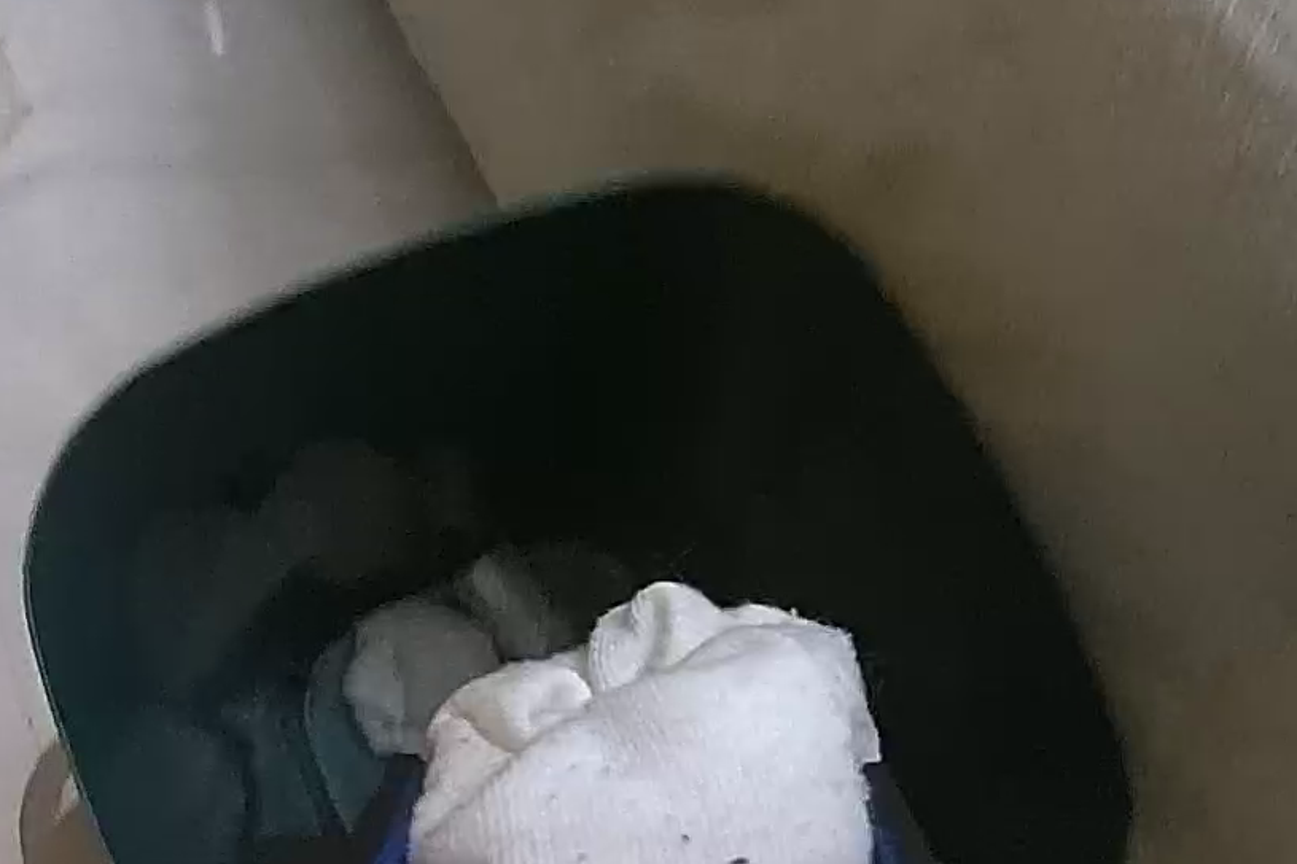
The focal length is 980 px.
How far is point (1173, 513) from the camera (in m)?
0.170
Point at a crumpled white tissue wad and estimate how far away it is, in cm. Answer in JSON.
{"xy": [650, 834], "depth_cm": 9.3}
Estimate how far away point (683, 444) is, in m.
0.352
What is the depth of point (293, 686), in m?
0.426
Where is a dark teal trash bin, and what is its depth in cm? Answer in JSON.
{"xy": [140, 500], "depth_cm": 22.2}
